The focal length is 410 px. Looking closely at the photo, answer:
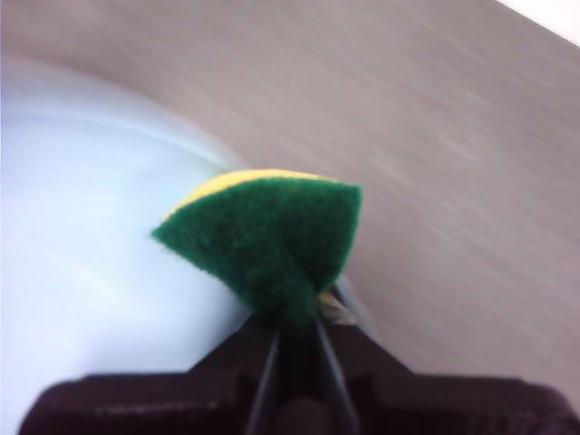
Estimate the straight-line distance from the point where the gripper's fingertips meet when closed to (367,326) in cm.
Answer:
20.7

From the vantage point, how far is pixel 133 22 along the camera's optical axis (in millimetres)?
380

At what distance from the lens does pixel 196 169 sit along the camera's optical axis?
34.0 centimetres

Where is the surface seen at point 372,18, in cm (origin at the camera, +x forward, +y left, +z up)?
(47.3, -8.7, 22.8)

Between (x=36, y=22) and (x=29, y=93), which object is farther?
(x=36, y=22)

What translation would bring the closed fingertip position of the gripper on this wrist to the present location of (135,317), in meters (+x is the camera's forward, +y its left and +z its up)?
(0.143, 0.109, -0.042)

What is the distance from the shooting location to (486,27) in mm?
524

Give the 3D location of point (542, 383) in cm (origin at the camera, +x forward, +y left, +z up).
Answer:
(34.0, -20.3, -13.9)

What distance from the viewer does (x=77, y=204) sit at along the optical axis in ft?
0.976

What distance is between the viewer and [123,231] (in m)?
0.298

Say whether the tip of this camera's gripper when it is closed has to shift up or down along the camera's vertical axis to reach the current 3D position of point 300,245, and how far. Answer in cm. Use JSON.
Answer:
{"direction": "up", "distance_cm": 1.8}

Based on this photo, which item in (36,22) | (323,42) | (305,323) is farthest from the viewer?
(323,42)

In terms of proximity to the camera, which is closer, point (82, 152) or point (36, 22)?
point (82, 152)

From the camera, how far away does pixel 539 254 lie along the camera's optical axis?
0.396 m

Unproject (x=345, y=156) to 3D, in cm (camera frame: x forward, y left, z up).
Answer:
(38.5, -4.6, 5.7)

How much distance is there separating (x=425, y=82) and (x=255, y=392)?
447 mm

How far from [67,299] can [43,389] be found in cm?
5.5

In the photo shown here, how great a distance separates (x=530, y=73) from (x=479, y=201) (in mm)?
223

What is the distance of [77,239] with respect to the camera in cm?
28.7

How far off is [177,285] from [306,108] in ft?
0.684

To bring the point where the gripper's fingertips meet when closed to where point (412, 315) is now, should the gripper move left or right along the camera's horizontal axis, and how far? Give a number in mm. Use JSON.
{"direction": "right", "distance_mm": 95}

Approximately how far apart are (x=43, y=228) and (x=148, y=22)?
0.218 m

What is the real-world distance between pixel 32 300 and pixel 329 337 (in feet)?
0.815

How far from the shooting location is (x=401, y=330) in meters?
0.329

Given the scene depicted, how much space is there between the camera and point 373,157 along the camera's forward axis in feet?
1.290

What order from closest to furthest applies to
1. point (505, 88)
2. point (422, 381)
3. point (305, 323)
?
point (422, 381)
point (305, 323)
point (505, 88)

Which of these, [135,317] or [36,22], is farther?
[36,22]
